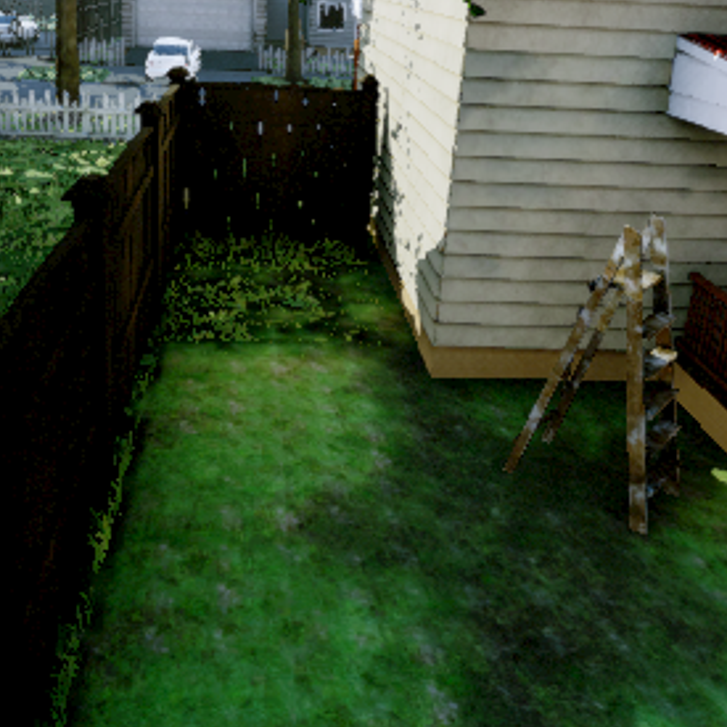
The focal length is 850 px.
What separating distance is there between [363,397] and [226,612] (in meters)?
3.17

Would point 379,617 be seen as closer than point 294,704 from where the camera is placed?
No

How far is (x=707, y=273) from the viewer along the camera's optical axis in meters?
8.88

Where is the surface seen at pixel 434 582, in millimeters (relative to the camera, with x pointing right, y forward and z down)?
(473, 6210, 1458)

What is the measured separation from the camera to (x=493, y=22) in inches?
295

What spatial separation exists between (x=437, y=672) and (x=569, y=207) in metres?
4.73

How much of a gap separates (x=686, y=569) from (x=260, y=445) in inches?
136

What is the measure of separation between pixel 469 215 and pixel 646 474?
2950 mm

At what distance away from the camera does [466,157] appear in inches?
316

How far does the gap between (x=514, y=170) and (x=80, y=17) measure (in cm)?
3117

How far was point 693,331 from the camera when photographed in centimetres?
891

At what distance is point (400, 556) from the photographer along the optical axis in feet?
21.1

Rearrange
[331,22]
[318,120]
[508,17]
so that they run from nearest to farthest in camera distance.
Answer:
[508,17] < [318,120] < [331,22]

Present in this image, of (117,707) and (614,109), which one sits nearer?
(117,707)

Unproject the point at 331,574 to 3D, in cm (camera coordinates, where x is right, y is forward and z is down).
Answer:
(-24, 618, 141)

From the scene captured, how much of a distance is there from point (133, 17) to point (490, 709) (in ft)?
111

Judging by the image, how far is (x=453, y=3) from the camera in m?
7.96

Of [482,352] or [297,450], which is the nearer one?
[297,450]

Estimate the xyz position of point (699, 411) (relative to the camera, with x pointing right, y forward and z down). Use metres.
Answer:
(3.23, 8.61, 0.38)

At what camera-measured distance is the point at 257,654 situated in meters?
5.48

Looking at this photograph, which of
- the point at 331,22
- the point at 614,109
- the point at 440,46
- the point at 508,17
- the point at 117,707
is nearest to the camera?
the point at 117,707

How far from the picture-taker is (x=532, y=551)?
6629 millimetres

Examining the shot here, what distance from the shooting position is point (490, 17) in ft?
24.4
